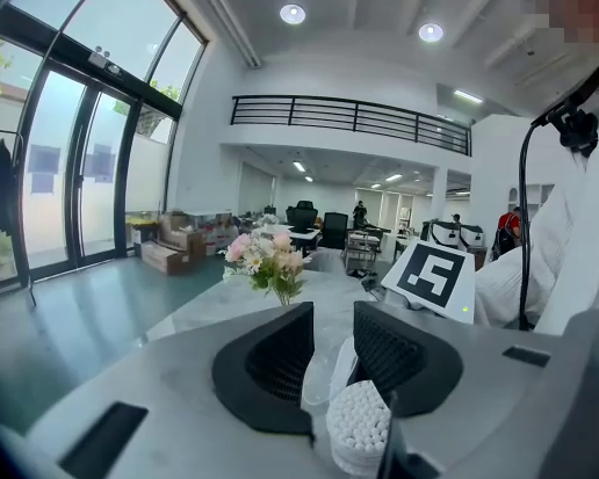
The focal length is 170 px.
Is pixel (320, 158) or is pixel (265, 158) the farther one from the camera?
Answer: pixel (265, 158)
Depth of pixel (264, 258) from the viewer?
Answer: 1.1 feet
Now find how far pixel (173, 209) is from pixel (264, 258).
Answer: 11.6 feet
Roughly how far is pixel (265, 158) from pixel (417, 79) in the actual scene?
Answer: 16.9 feet
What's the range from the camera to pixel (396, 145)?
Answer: 9.8 feet
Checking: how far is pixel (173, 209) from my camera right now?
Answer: 9.8 feet
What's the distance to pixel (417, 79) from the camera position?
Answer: 8.8 feet
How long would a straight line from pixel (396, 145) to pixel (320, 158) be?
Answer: 7.3 feet
